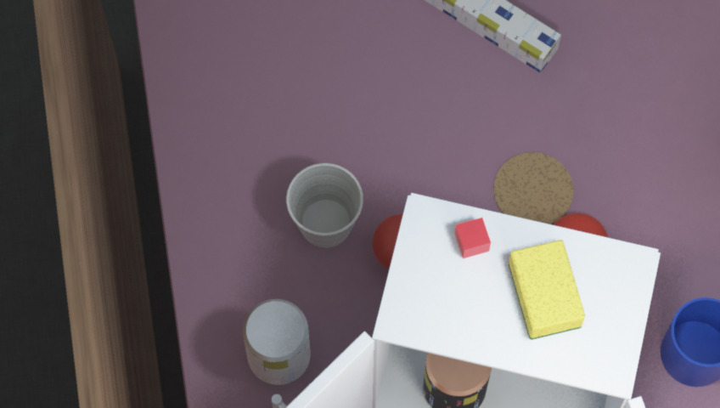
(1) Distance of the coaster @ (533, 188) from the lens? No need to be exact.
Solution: Looks like 2.4 m.
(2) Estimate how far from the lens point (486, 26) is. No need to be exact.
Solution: 2.5 m.
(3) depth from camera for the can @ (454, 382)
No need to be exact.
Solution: I'd estimate 2.2 m.
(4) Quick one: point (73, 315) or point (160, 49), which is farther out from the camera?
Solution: Point (160, 49) is more distant.
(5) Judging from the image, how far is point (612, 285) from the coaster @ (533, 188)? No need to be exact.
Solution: That's roughly 0.4 m.
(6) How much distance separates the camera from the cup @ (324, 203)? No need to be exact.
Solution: That's 2.4 m.
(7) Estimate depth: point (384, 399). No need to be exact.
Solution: About 2.4 m.
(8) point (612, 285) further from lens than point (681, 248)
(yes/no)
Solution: No.
